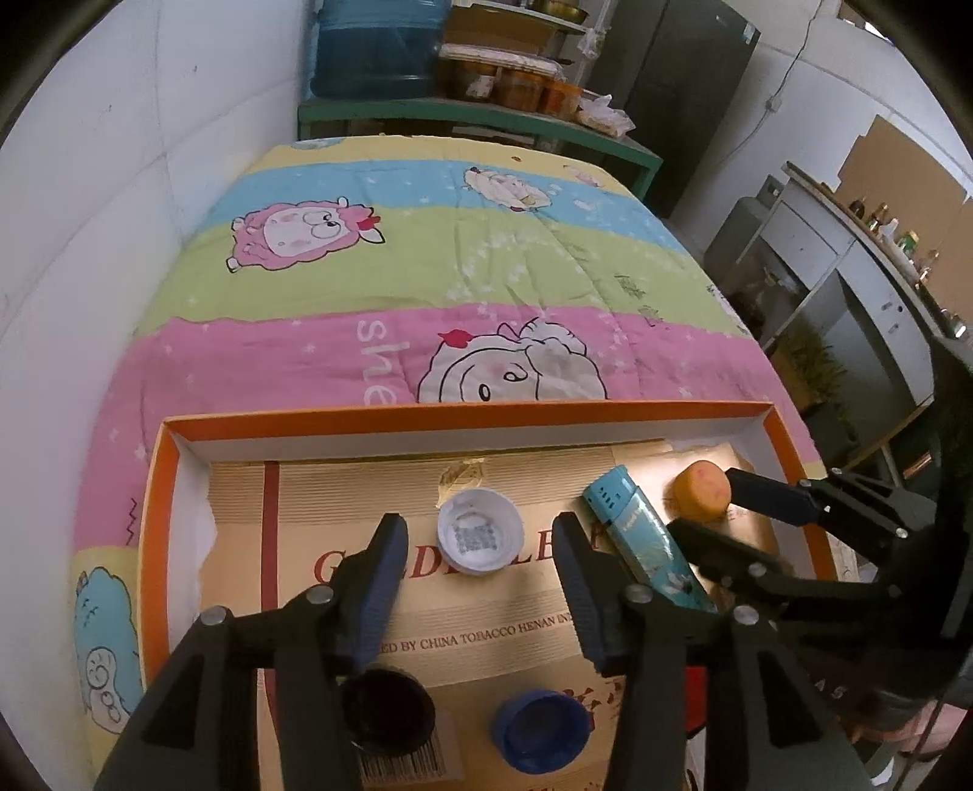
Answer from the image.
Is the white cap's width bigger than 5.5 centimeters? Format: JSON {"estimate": false}
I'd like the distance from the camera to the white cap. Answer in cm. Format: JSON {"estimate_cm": 13}
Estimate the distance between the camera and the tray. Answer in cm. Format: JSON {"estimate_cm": 13}
